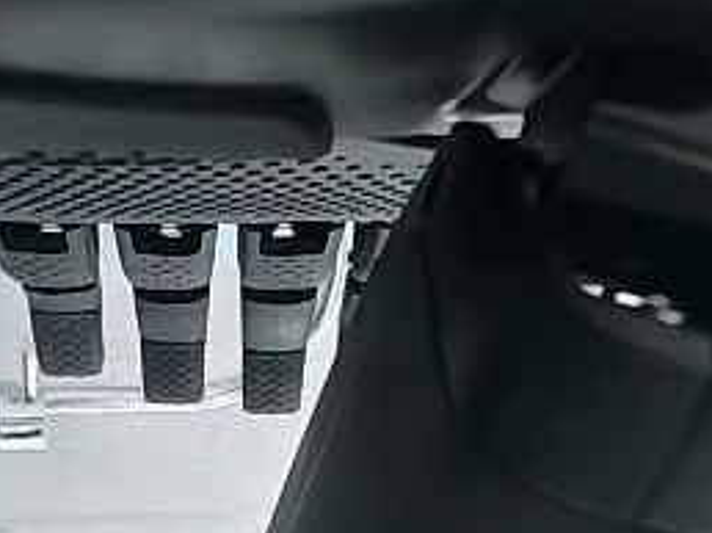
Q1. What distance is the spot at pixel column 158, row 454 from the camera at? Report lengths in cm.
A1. ~72.9 centimetres

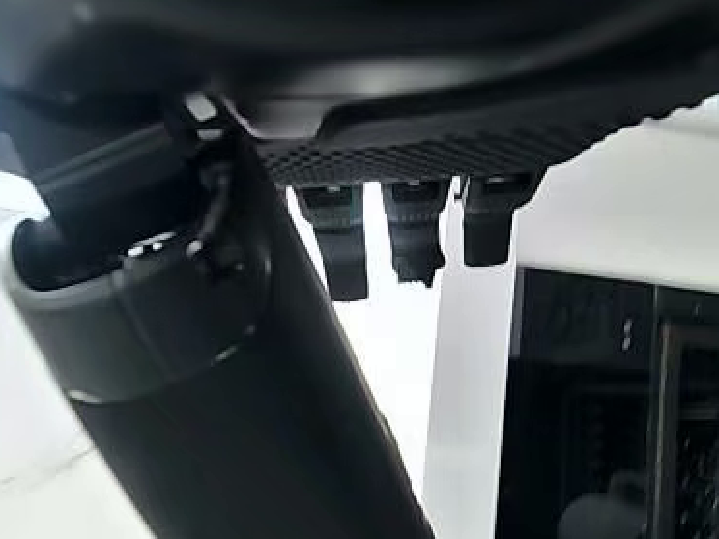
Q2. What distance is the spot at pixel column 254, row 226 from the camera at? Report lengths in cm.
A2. ~6.8 centimetres

